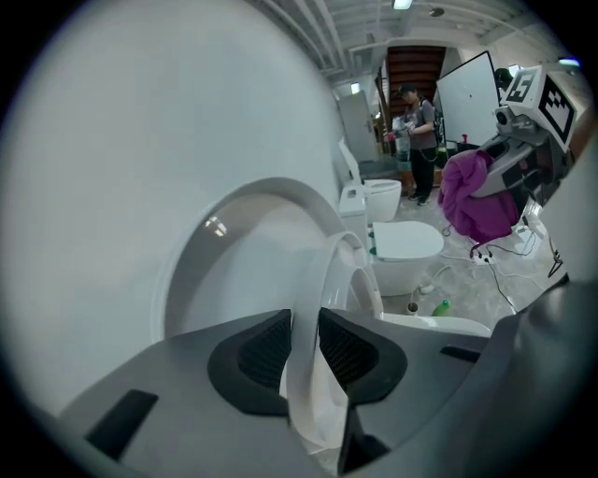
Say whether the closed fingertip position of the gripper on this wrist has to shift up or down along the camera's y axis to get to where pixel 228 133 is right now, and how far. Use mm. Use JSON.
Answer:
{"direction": "up", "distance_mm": 434}

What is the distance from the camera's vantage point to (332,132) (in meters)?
1.873

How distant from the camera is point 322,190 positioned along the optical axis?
48.56 inches

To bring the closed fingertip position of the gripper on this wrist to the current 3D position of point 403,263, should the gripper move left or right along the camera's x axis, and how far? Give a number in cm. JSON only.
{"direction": "right", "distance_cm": 55.9}

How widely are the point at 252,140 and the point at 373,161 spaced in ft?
14.427

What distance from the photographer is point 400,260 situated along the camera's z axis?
2.329 feet

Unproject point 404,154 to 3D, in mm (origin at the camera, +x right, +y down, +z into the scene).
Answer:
(2492, -2112, 2826)

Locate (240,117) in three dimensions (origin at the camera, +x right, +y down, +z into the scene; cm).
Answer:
(-26.3, -49.7, 44.5)

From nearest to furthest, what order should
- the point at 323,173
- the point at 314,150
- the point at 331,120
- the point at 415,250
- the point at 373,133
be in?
the point at 415,250, the point at 314,150, the point at 323,173, the point at 331,120, the point at 373,133

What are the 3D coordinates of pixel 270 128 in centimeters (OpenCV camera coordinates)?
(-17.6, -56.3, 60.7)

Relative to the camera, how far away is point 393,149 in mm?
3605

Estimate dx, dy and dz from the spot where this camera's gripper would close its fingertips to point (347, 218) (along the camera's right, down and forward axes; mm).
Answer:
(199, -148, 566)

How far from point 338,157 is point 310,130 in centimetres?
109.3

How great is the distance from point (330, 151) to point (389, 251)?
147.7 cm

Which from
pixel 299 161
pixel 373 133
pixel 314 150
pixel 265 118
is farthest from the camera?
pixel 373 133

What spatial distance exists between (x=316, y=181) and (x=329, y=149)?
2.802 feet

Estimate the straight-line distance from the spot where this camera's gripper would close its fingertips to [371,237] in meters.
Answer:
0.941

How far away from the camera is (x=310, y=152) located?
3.429 ft

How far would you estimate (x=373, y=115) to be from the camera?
3.165 metres

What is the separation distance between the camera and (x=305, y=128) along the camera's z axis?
98.2 cm

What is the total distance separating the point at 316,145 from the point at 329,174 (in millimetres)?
383

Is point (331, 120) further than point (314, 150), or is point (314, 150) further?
point (331, 120)

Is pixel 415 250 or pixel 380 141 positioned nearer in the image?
pixel 415 250

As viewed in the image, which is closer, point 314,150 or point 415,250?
point 415,250

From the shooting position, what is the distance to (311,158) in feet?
3.473

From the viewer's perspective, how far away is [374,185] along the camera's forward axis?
161.3 centimetres

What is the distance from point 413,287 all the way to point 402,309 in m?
0.176
